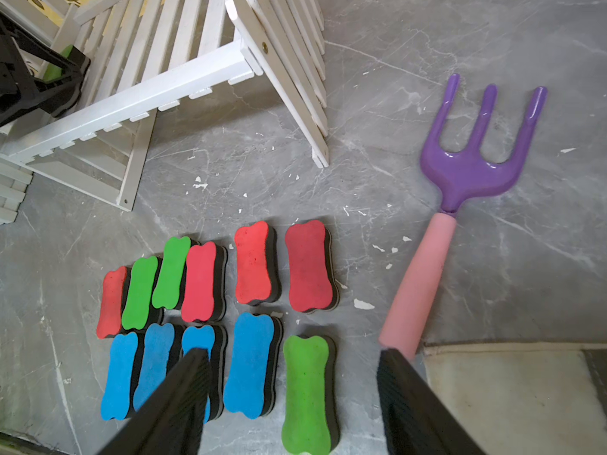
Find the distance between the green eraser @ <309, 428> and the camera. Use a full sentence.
The camera's distance to the green eraser @ <309, 428> comes out to 20.1 centimeters.
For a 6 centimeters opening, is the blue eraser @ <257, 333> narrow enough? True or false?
true
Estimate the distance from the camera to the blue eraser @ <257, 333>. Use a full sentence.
The picture puts the blue eraser @ <257, 333> at a depth of 24.4 centimeters.
